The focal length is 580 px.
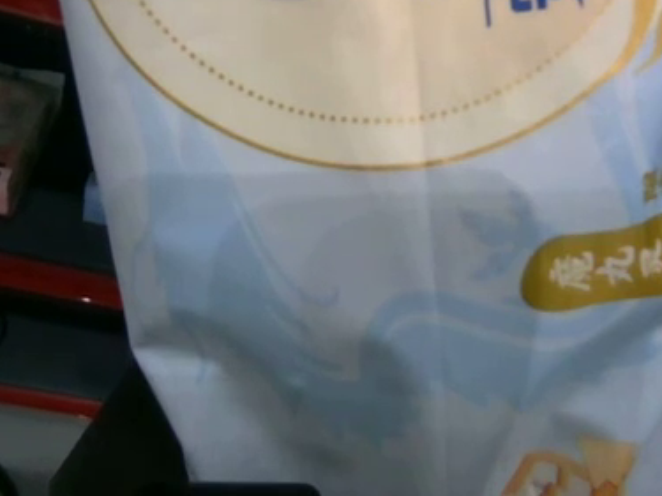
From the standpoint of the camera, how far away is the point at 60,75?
2.581 feet

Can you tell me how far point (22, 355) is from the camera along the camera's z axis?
3.270 feet

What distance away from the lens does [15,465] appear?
3.302 feet

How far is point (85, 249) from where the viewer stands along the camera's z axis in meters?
0.700

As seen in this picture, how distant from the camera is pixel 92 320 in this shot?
1032 millimetres

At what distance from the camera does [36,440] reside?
102.4 cm

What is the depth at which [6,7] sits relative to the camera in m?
0.350

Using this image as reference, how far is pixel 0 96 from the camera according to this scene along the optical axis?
0.741 metres

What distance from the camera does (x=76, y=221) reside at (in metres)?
0.714
